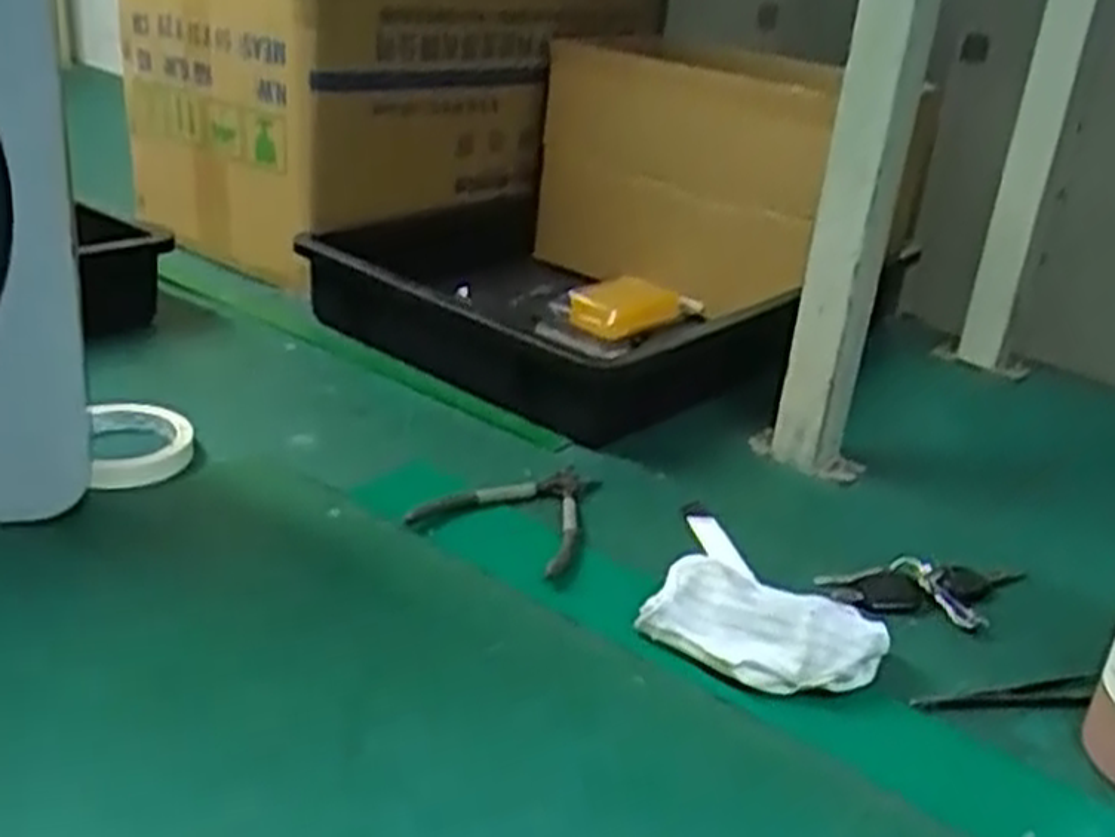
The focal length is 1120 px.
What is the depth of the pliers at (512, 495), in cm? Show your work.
Opposite edges: (413, 508), (569, 568)
Real size across the line of sight ≈ 11.0 cm
Size in pixels = √((569 − 413)² + (568 − 508)²) = 167 px
Depth = focal length × real size / size in pixels = 1120 × 11.0 / 167 = 73.8 cm
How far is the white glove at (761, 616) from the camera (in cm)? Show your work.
Opposite edges: (649, 596), (876, 676)
Real size across the line of sight ≈ 13.2 cm
Size in pixels = √((876 − 649)² + (676 − 596)²) = 241 px
Depth = focal length × real size / size in pixels = 1120 × 13.2 / 241 = 61.3 cm
